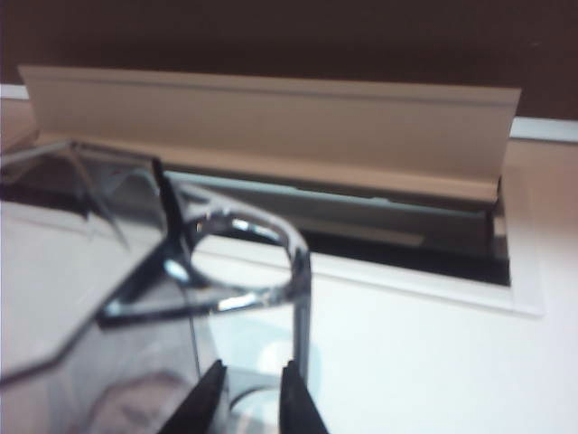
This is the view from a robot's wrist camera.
How far is the angular handle seen at column 271, row 245 from my fingertips? Answer: ~13.3 cm
